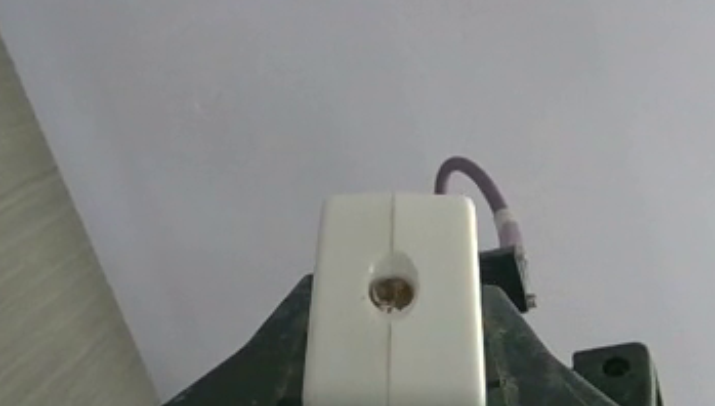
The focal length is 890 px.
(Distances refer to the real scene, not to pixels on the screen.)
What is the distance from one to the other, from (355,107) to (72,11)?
0.270 metres

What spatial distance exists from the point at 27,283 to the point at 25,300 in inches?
0.56

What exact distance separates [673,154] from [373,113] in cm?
28.4

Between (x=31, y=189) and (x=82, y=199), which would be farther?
(x=82, y=199)

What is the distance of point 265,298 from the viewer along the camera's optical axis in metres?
0.866

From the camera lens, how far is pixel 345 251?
10.5 centimetres

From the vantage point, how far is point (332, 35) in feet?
2.654

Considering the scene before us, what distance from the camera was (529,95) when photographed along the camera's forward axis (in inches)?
31.92

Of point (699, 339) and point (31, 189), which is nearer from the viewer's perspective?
point (31, 189)

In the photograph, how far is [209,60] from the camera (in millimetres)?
819

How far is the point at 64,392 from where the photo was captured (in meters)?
0.701

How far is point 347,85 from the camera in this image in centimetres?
81.8

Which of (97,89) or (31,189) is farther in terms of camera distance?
(97,89)

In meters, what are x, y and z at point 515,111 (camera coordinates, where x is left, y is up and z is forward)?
(-0.148, 0.085, 0.815)

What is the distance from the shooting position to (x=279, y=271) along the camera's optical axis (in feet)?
2.820

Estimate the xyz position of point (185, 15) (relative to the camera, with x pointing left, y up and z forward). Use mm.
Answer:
(155, 171, 812)

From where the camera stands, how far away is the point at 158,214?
2.792 feet

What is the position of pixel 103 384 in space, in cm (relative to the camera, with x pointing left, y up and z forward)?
(21.4, -15.3, 76.7)

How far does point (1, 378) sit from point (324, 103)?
360mm

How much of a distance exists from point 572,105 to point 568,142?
3.5cm
